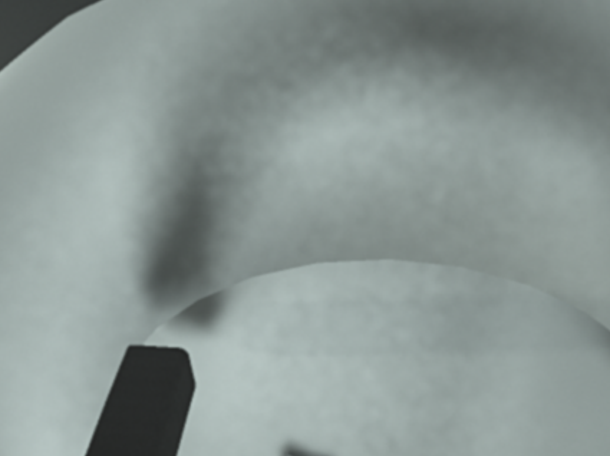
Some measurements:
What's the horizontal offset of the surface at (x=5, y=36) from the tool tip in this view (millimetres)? Left: 66 mm
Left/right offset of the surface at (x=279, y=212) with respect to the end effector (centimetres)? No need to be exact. Left: 2 cm
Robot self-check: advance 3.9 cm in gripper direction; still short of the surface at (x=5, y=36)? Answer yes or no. No
